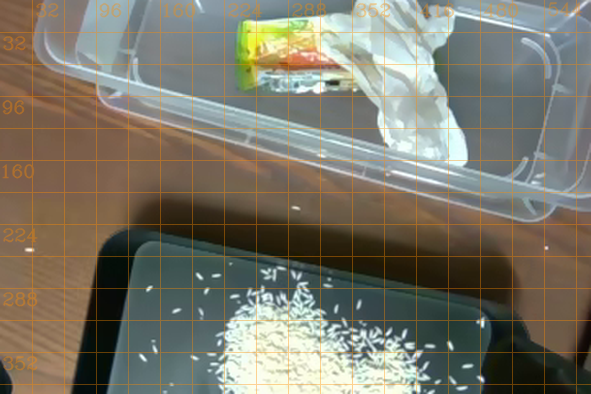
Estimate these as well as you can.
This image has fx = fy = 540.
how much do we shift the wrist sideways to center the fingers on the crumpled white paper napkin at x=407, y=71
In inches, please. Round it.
right 4
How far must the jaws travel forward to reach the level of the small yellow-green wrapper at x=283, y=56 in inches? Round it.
11
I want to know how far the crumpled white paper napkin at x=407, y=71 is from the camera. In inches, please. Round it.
12
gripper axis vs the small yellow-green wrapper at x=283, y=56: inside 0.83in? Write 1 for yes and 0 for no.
0
